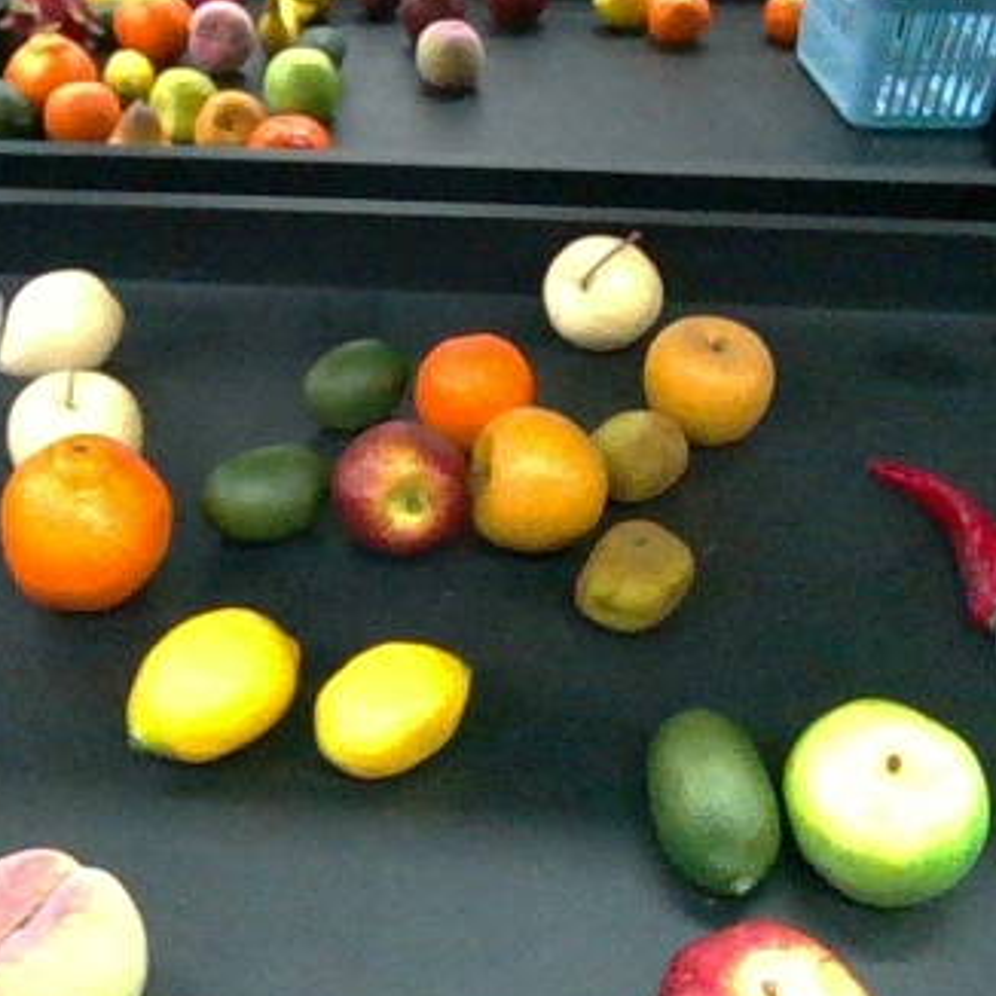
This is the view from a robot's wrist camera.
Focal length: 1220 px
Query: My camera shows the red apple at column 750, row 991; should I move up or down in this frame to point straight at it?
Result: down
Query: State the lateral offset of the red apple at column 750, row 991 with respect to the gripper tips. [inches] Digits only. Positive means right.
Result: +5.2
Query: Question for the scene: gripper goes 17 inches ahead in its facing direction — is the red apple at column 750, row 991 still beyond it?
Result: no
